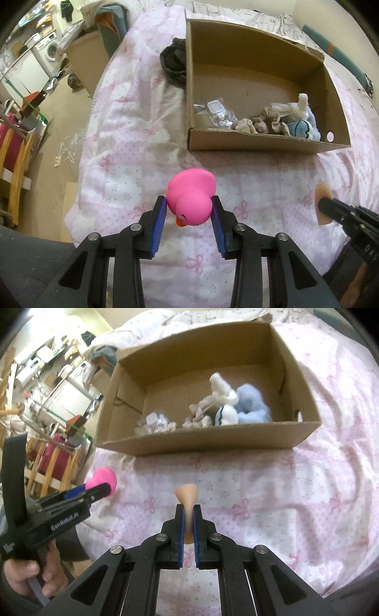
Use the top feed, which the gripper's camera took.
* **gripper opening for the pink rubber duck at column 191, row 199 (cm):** 3.8
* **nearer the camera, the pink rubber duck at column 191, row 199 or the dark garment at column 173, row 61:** pink rubber duck
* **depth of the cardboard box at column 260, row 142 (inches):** 5.8
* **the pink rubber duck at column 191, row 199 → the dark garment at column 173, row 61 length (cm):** 28.2
